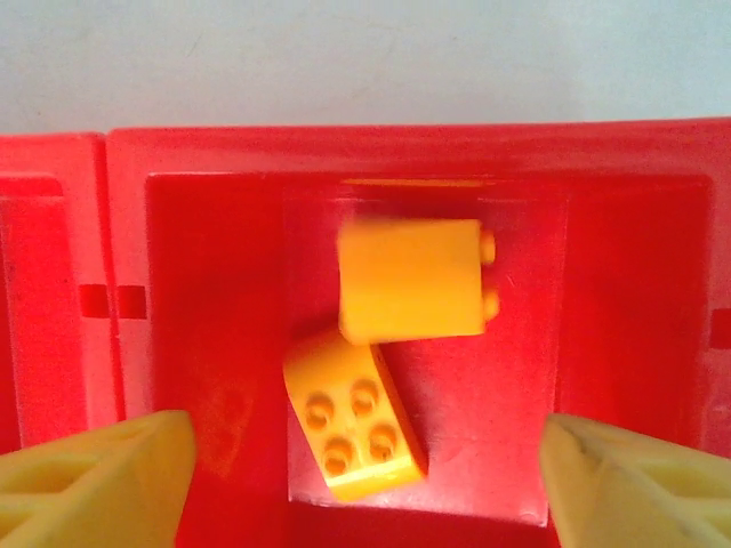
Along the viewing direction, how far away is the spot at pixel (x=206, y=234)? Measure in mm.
109 mm

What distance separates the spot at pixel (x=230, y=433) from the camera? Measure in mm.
124 mm

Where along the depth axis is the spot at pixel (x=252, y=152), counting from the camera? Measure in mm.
85 mm

